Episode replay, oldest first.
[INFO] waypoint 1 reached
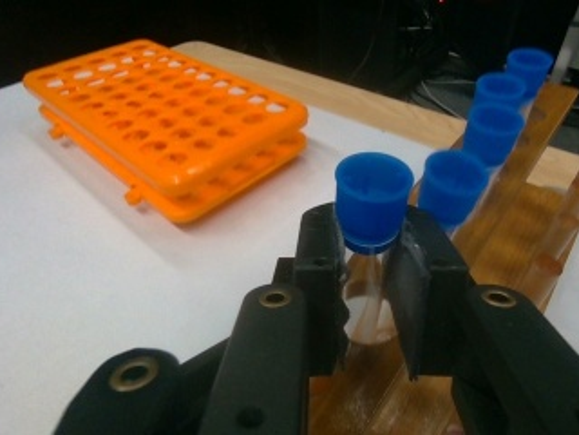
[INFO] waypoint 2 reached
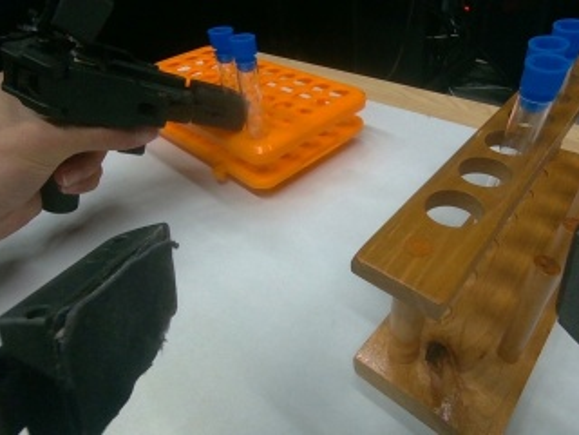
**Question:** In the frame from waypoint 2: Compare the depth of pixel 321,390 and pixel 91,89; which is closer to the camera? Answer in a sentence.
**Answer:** Comparing how far pixel 321,390 and pixel 91,89 are from the camera, the nearer is pixel 321,390.

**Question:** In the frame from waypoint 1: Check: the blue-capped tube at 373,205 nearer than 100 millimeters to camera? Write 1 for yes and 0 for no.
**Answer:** 1

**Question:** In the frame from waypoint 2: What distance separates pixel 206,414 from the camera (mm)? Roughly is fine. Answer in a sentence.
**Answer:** The distance between the lens and pixel 206,414 is 189 millimeters.

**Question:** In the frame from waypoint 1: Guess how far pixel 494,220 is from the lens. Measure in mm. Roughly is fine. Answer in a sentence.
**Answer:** Along the camera's viewing axis, pixel 494,220 is 140 millimeters out.

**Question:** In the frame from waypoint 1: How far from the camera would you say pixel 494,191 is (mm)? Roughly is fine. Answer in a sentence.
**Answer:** The range from the camera to pixel 494,191 is 150 millimeters.

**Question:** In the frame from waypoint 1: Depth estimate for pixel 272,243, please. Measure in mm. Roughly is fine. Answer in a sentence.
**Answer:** Pixel 272,243 appears at a camera distance of 257 millimeters.

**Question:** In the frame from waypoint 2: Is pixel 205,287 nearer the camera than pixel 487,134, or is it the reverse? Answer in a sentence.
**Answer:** From the camera's viewpoint, the closer of pixel 205,287 and pixel 487,134 is pixel 487,134.

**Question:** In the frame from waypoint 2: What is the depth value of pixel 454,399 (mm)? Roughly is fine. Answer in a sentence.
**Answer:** The camera is separated from pixel 454,399 by 160 millimeters.

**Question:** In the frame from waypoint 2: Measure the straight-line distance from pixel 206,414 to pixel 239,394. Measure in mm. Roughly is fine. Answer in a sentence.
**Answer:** The vector from pixel 206,414 to pixel 239,394 has a length of 17 millimeters.

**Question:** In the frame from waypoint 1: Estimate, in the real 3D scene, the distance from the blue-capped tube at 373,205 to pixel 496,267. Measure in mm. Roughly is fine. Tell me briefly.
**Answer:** Straight-line distance, the blue-capped tube at 373,205 to pixel 496,267: 177 millimeters.

